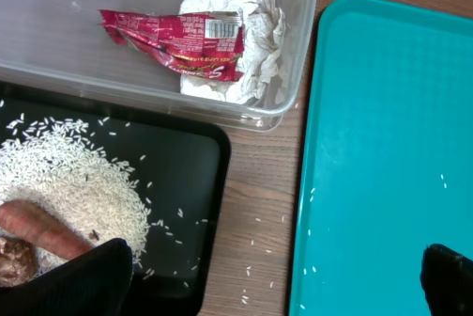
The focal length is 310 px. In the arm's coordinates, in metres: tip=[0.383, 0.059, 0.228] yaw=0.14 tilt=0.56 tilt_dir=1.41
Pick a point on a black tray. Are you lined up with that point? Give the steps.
Black tray: pixel (192, 165)
Where the gripper would land: (236, 196)
Offset right in the picture: about -0.045 m
Offset up in the picture: about 0.032 m
Picture right, in the arm's axes = (cos(yaw), sin(yaw)) = (cos(0.14), sin(0.14)) = (0.990, 0.140)
Picture up, in the arm's axes = (-sin(yaw), cos(yaw)) = (-0.140, 0.990)
Move = offset right * picture right + offset up * picture up = -0.045 * (0.990, 0.140) + 0.032 * (-0.140, 0.990) = (-0.049, 0.025) m
Goal = tip + move = (0.383, 0.059) + (-0.049, 0.025) = (0.334, 0.084) m
Distance to move = sqrt((-0.049)^2 + 0.025^2) = 0.055 m
Lined up (within 0.02 m)? 0.055 >= 0.02, so no
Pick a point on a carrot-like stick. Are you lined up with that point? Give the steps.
Carrot-like stick: pixel (38, 227)
Where the gripper would land: (236, 196)
Offset right in the picture: about -0.179 m
Offset up in the picture: about -0.026 m
Picture right, in the arm's axes = (cos(yaw), sin(yaw)) = (cos(0.14), sin(0.14)) = (0.990, 0.140)
Picture up, in the arm's axes = (-sin(yaw), cos(yaw)) = (-0.140, 0.990)
Move = offset right * picture right + offset up * picture up = -0.179 * (0.990, 0.140) + (-0.026) * (-0.140, 0.990) = (-0.174, -0.051) m
Goal = tip + move = (0.383, 0.059) + (-0.174, -0.051) = (0.209, 0.008) m
Distance to move = sqrt((-0.174)^2 + (-0.051)^2) = 0.181 m
Lined up (within 0.02 m)? 0.181 >= 0.02, so no
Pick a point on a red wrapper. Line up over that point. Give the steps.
Red wrapper: pixel (179, 39)
Where the gripper would land: (236, 196)
Offset right in the picture: about -0.057 m
Offset up in the picture: about 0.147 m
Picture right, in the arm's axes = (cos(yaw), sin(yaw)) = (cos(0.14), sin(0.14)) = (0.990, 0.140)
Picture up, in the arm's axes = (-sin(yaw), cos(yaw)) = (-0.140, 0.990)
Move = offset right * picture right + offset up * picture up = -0.057 * (0.990, 0.140) + 0.147 * (-0.140, 0.990) = (-0.077, 0.138) m
Goal = tip + move = (0.383, 0.059) + (-0.077, 0.138) = (0.306, 0.197) m
Distance to move = sqrt((-0.077)^2 + 0.138^2) = 0.158 m
Lined up before the move (within 0.02 m)? 0.158 >= 0.02, so no
